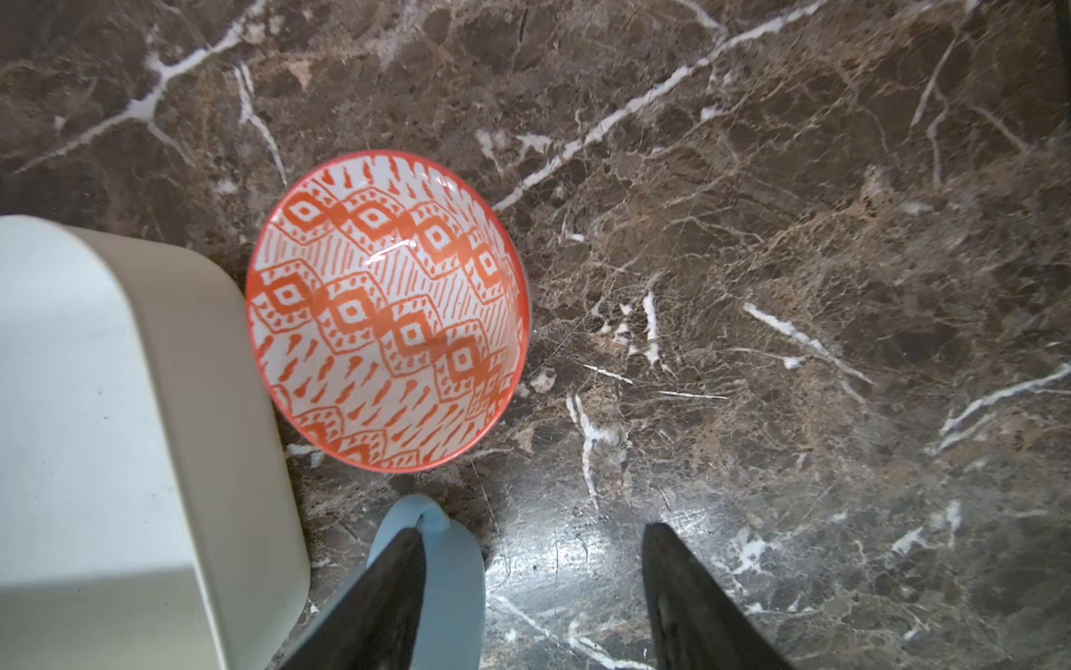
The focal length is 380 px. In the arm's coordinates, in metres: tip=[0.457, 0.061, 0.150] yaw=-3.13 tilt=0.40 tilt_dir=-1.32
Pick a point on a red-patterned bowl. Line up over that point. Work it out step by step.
Red-patterned bowl: at (388, 289)
Where the gripper would land: (554, 401)
Gap right in the picture ≈ -0.083 m
Gap up in the picture ≈ 0.063 m
Picture right, in the arm's axes = (cos(yaw), sin(yaw)) = (cos(-3.13), sin(-3.13)) = (-1.000, -0.012)
Picture up, in the arm's axes = (-sin(yaw), cos(yaw)) = (0.012, -1.000)
Move = gap right · picture right + gap up · picture up = -0.083 · (-1.000, -0.012) + 0.063 · (0.012, -1.000) = (0.084, -0.062) m
Goal = tip + move = (0.457, 0.061) + (0.084, -0.062) = (0.541, -0.001) m
Length of the move = √(0.084² + (-0.062)²) = 0.104 m
Lined up before the move (within 0.02 m)? 0.104 ≥ 0.02, so no
